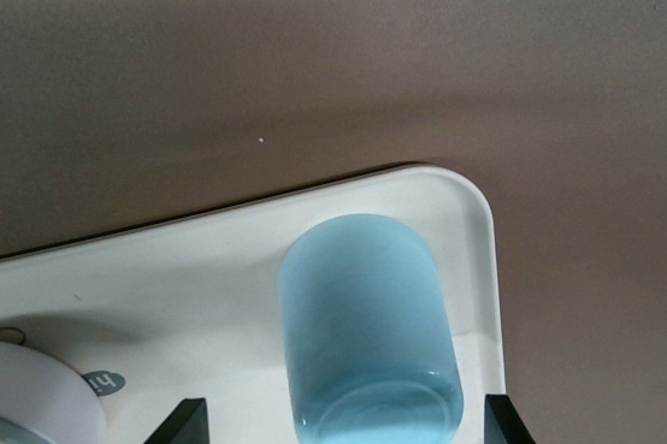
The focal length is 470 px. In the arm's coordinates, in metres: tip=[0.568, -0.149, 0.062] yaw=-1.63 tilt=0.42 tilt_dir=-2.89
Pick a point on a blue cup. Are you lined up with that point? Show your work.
Blue cup: at (369, 341)
Spot straight below the gripper: (348, 405)
Gap right in the image ≈ 0.008 m
Gap up in the image ≈ 0.033 m
Image right, in the arm's axes = (cos(yaw), sin(yaw)) = (cos(-1.63), sin(-1.63)) = (-0.059, -0.998)
Image up, in the arm's axes = (-sin(yaw), cos(yaw)) = (0.998, -0.059)
Move = gap right · image right + gap up · image up = 0.008 · (-0.059, -0.998) + 0.033 · (0.998, -0.059) = (0.032, -0.010) m
New position = tip + move = (0.568, -0.149) + (0.032, -0.010) = (0.600, -0.159) m
Length of the move = √(0.032² + (-0.010)²) = 0.034 m
Lined up (within 0.02 m)? 0.034 ≥ 0.02, so no
